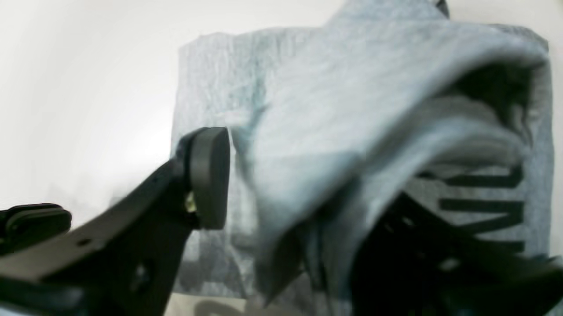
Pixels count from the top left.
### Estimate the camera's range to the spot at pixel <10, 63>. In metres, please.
0.242

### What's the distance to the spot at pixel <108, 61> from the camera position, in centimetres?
20.5

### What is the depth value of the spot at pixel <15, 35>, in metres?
0.239

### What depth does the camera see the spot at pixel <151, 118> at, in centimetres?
19.6

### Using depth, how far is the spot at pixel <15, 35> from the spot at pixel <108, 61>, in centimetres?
13.5

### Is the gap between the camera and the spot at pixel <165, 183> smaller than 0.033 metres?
no

